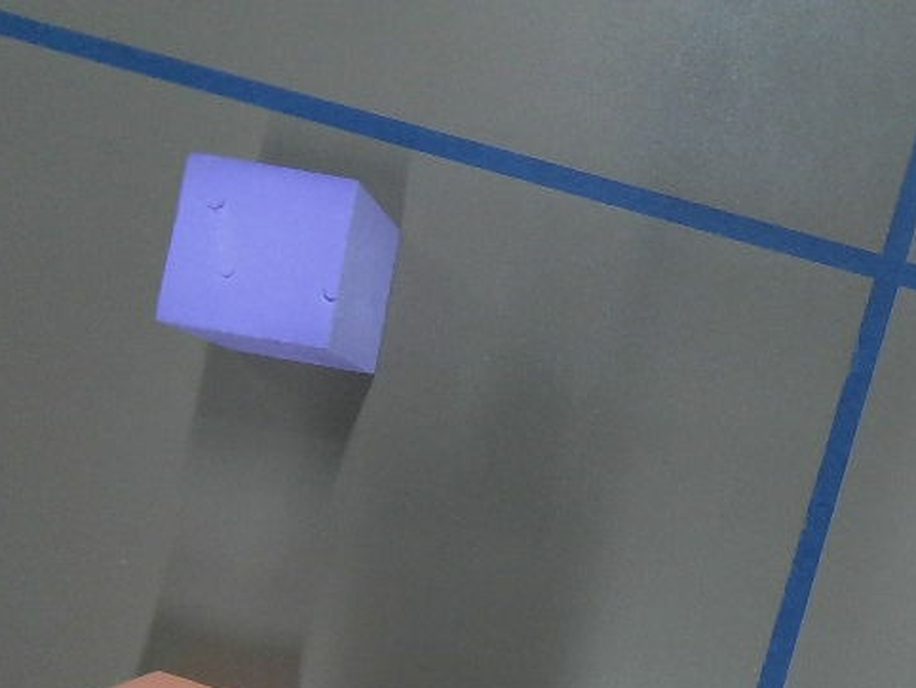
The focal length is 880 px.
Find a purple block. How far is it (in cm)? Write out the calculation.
Pixel: (280, 251)
Edge pixels: (171, 242), (390, 281)
Apparent span = √((390 - 171)² + (281 - 242)²) = 222 px
Actual span ≈ 7.9 cm
Distance from the camera = focal length · actual span / apparent span = 880 · 7.9 / 222 = 31.3 cm
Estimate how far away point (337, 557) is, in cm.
35.5
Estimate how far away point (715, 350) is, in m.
0.355
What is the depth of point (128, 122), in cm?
36.4
